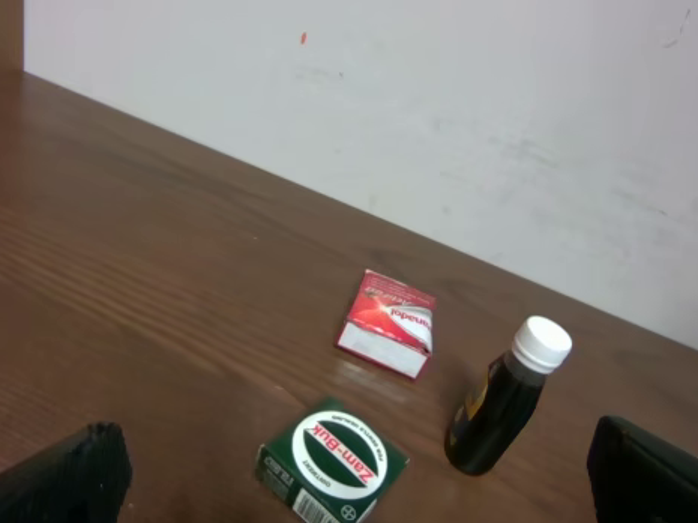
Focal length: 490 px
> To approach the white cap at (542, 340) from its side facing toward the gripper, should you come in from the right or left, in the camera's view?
Left.
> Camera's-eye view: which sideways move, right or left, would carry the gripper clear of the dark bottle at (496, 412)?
Left.
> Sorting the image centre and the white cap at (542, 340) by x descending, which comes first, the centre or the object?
The object.
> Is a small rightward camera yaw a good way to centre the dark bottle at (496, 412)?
Yes.
